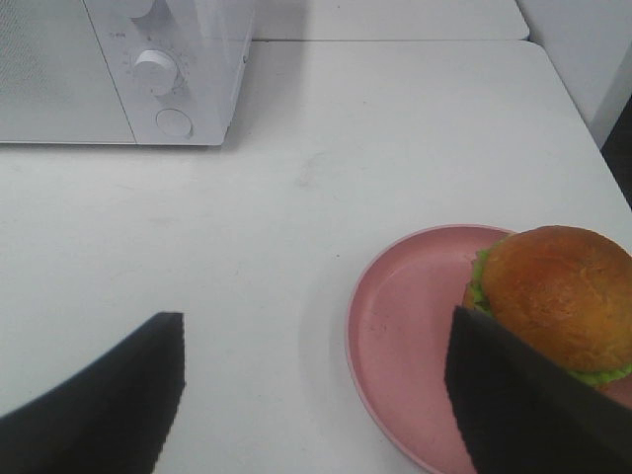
### teleop check: sideways distance from claw to the microwave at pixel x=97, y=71? Give it in inches. Digits only. Positive means right.
-7.7

### Tell the distance of the fingers tips to the burger. Give it in inches. Digits only.
8.3

### Report the microwave's offset above or below the gripper's aim line in the gripper's frame. Give it in inches. Digits only. Positive means down.
-1.3

### How much further along its pointing direction must the tool tip go to reach the level of the pink plate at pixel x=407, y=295? Give it in inches. Digits only.
9.8

### Compute the distance along the gripper's forward axis from the finger tips to the microwave. Give it in inches. Digits only.
15.1

### am i left of the pink plate
yes

